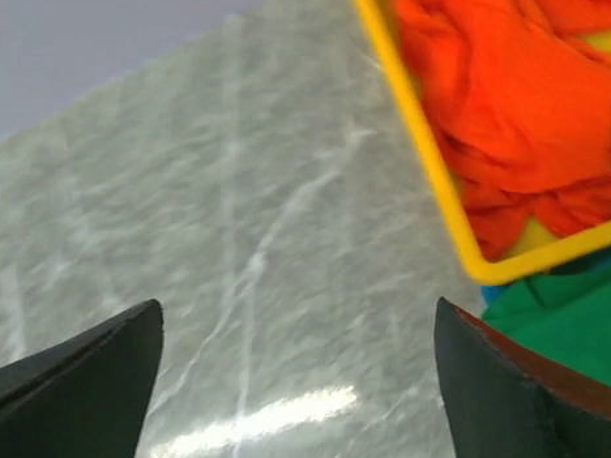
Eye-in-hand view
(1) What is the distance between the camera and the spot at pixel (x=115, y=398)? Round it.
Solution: It's roughly 5 in from the lens.
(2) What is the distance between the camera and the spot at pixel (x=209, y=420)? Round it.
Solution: It's roughly 16 in from the lens.
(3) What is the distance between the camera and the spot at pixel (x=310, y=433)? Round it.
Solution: It's roughly 15 in from the lens.
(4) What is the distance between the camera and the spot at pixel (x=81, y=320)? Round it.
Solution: It's roughly 19 in from the lens.
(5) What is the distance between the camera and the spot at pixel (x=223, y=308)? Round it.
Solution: It's roughly 17 in from the lens.
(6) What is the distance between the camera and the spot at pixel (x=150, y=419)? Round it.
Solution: It's roughly 17 in from the lens.
